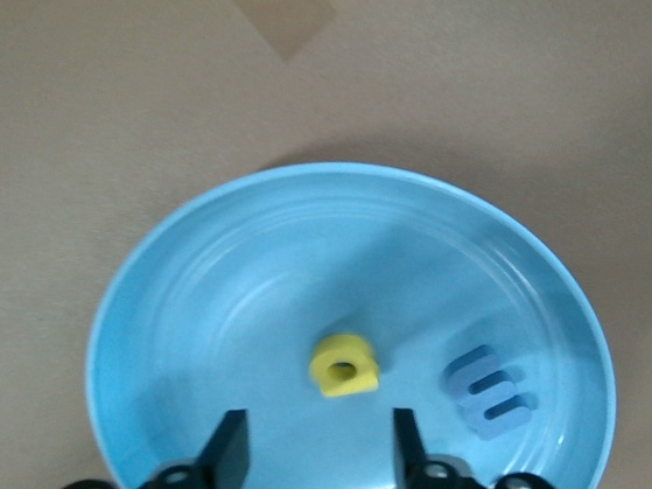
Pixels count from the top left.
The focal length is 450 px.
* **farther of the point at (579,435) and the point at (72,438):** the point at (72,438)
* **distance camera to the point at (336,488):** 197 millimeters
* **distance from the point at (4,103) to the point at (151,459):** 150 millimeters
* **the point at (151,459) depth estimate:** 190 millimeters
